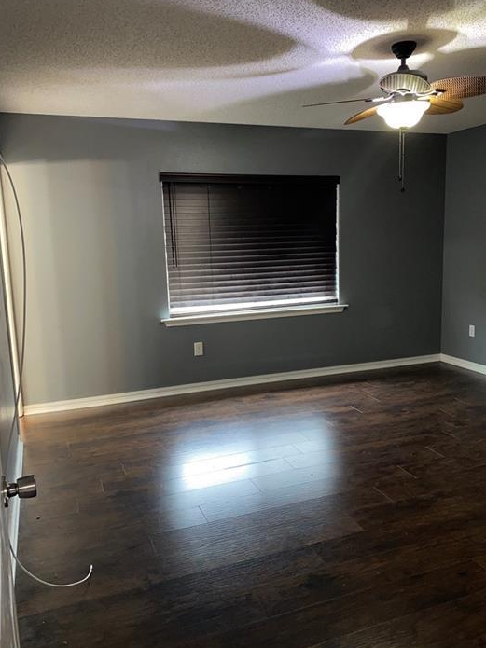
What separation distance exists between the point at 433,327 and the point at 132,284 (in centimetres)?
303

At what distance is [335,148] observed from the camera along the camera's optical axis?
468 centimetres

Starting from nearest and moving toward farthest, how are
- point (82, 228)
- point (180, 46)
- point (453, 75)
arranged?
point (180, 46) → point (453, 75) → point (82, 228)

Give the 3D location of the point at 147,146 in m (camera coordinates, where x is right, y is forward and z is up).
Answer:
(-0.75, 4.15, 1.40)

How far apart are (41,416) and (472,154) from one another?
4.36 metres

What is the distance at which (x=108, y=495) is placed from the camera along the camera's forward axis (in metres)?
2.74

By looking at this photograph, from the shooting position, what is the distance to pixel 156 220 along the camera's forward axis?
424cm

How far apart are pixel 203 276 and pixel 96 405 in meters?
1.38

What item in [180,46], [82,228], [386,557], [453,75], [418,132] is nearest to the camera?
[386,557]

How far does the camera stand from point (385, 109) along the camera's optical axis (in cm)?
263

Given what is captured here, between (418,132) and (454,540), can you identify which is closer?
(454,540)

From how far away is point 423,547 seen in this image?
2178 mm

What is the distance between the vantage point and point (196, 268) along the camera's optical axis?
14.5 feet

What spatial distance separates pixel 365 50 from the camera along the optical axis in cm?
269

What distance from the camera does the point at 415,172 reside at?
496cm

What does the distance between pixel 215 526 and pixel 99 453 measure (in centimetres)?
119

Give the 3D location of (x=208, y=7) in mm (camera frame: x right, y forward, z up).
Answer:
(-141, 2167, 1299)

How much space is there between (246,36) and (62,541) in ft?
8.13

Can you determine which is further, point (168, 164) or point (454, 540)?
point (168, 164)

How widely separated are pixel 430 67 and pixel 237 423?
101 inches

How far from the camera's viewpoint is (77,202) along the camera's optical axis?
403 centimetres

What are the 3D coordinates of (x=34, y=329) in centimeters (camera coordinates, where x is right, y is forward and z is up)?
(-161, 404, -4)

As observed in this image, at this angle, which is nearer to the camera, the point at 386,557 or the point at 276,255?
the point at 386,557
